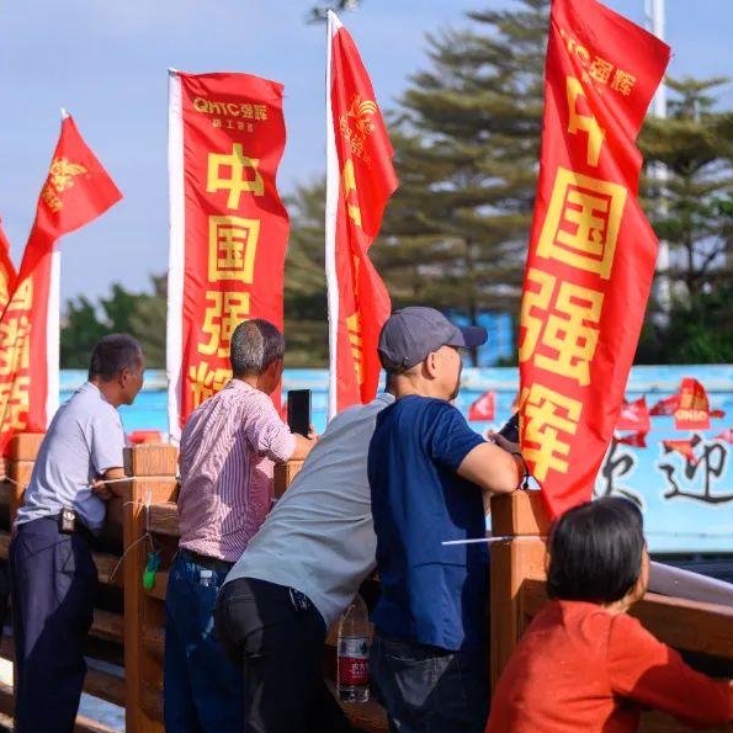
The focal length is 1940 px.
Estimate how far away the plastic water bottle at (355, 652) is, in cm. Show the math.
Edges: (356, 601), (353, 703)
Real span: about 30.7 cm
Span in the image = sqrt((356 - 353)^2 + (703 - 601)^2) = 102 px
Distance from the camera = focal length * real span / span in the image = 1940 * 30.7 / 102 = 583.9 cm
